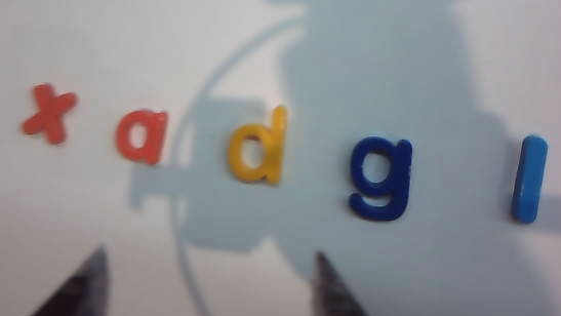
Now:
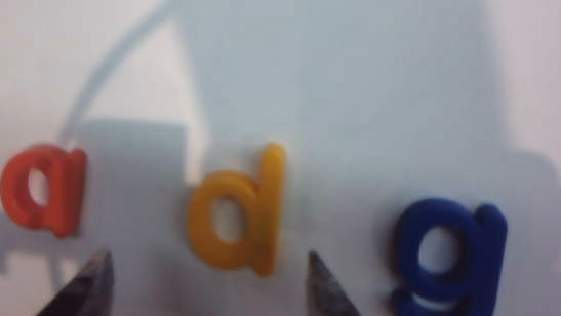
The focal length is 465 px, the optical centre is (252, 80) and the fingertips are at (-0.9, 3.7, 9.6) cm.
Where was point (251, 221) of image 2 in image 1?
[266, 152]
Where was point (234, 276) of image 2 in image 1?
[254, 188]
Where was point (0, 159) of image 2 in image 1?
[115, 119]
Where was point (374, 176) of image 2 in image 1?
[339, 125]
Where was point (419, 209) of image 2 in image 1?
[363, 142]
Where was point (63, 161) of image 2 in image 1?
[153, 118]
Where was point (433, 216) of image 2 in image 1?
[371, 145]
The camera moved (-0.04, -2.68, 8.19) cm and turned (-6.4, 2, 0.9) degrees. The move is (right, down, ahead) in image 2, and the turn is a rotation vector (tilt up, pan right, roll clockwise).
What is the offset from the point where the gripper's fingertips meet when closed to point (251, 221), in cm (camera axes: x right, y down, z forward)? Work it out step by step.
Same point in image 1: (266, 152)
Lens distortion: small
Without the rotation = (266, 152) rotated by (6.4, -2, -0.9) degrees = (250, 99)
Parallax in y = 99 - 221 = -122 px
Pixels from centre = 99 - 80 = 19 px
Depth = (focal length × move down - pixels from centre × move ahead) / parallax = (465 × (-2.68) - 19 × 8.19) / (-122) = (-1246.2 - 155.61) / (-122) = -1401.81 / (-122) = 11.5 cm
Right of the camera = (x - centre x) × depth / focal length = (251 - 252) × 11.5 / 465 = 0.0 cm
Down from the camera = (y - centre y) × depth / focal length = (221 - 80) × 11.5 / 465 = 3.5 cm
Offset = (right, down, depth) - fingertips = (0.0, 3.5, 11.5) - (-0.9, 3.7, 9.6) = (0.9, -0.2, 1.9) cm
Between the fingers? no
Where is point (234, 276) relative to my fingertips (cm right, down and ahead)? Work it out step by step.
Same point in image 1: (254, 188)
Lens distortion: small
Without the rotation = (254, 188) rotated by (6.4, -2, -0.9) degrees = (239, 135)
Parallax in y = 135 - 276 = -141 px
Pixels from centre = 135 - 80 = 55 px
Depth = (focal length × move down - pixels from centre × move ahead) / parallax = (465 × (-2.68) - 55 × 8.19) / (-141) = (-1246.2 - 450.45) / (-141) = -1696.65 / (-141) = 12.0 cm
Right of the camera = (x - centre x) × depth / focal length = (234 - 252) × 12.0 / 465 = -0.5 cm
Down from the camera = (y - centre y) × depth / focal length = (276 - 80) × 12.0 / 465 = 5.1 cm
Offset = (right, down, depth) - fingertips = (-0.5, 5.1, 12.0) - (-0.9, 3.7, 9.6) = (0.4, 1.4, 2.4) cm
Between the fingers? no
